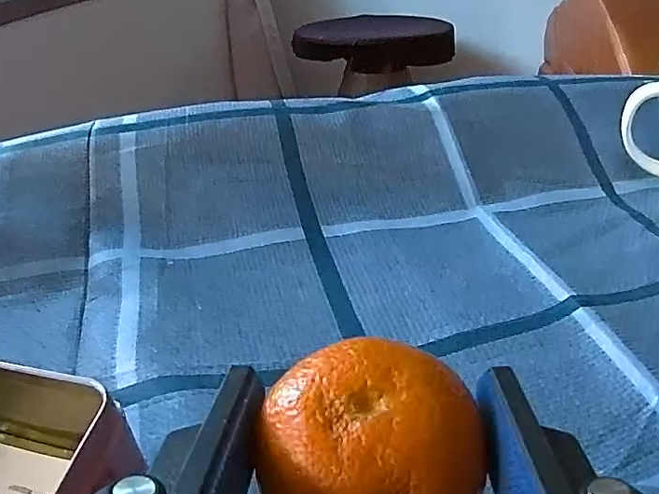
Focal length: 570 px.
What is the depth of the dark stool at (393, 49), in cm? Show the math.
Physical size ≈ 49.2 cm
Endpoints: (320, 60), (454, 41)
Size in the image = √((454 - 320)² + (60 - 41)²) = 135 px
Depth = focal length × physical size / size in the image = 570 × 49.2 / 135 = 207.7 cm
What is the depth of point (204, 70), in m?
2.176
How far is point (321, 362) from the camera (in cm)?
10.7
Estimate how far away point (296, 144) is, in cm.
36.4
